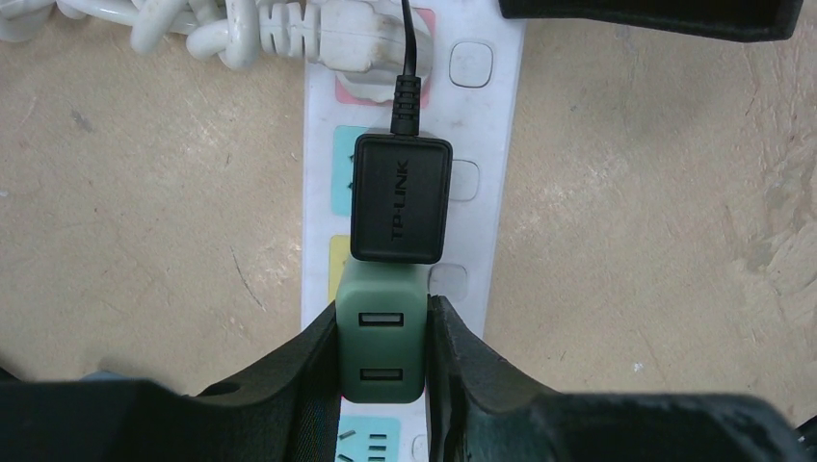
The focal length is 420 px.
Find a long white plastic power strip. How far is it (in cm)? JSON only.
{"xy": [466, 117], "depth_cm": 15.3}
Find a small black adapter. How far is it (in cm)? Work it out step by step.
Position in the image: (401, 182)
Opposite edges: (398, 262), (404, 136)
Span in the image = √((404 - 398)² + (262 - 136)²) = 126 px
Physical span ≈ 3.3 cm
Depth = focal length · physical span / span in the image = 420 · 3.3 / 126 = 11.0 cm
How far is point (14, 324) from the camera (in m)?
0.201
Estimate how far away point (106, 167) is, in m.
0.183
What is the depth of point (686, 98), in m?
0.183
